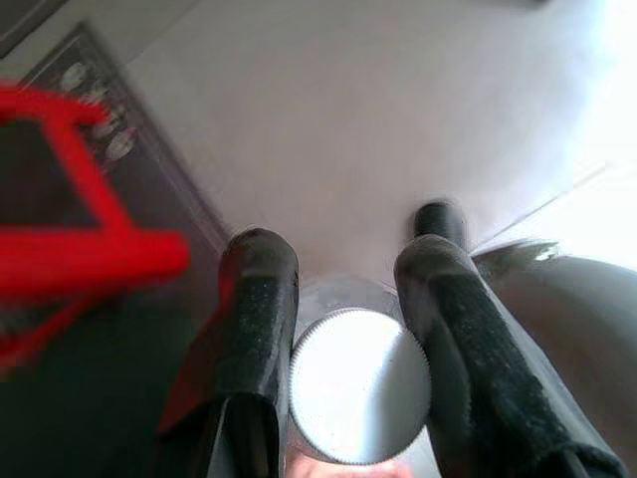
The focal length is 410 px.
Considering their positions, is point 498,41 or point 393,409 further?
point 498,41

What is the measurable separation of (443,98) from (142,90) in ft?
1.65

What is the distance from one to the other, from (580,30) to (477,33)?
141 mm

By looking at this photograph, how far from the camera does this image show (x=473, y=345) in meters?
0.06

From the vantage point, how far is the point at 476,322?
0.213ft

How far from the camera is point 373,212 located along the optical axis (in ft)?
2.11

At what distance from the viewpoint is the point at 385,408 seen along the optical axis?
2.77 inches

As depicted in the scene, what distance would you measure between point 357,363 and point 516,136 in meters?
0.63

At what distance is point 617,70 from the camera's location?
57.6 centimetres

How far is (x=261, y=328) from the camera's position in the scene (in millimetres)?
63

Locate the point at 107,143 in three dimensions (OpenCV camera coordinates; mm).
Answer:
(-379, -161, 702)

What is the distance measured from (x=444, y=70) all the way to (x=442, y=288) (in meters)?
0.62

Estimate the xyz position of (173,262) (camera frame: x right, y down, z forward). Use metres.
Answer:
(-0.241, 0.042, 0.645)

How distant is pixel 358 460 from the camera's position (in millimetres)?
68

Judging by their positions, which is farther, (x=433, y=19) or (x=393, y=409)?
(x=433, y=19)

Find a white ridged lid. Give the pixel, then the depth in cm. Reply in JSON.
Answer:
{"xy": [358, 383], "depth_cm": 7.0}

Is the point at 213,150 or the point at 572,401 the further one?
the point at 213,150

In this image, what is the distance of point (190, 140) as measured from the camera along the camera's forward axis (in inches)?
27.08
